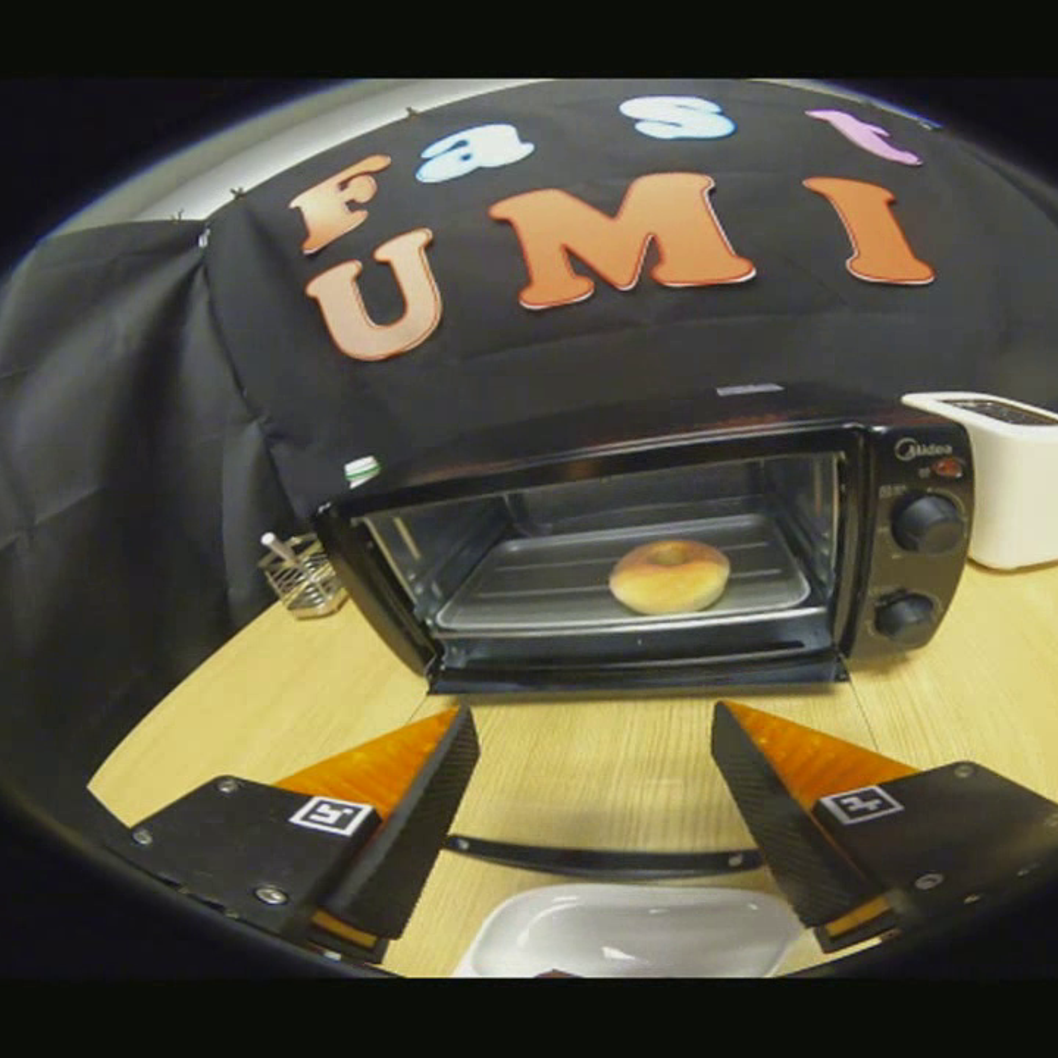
- Hey, how wide's the bagel in cm?
- ~7.2 centimetres
- How far off is the toaster oven from whoever took this picture in cm?
- ~22.1 centimetres
- How far does the camera sit from the bagel in cm?
- ~28.4 centimetres
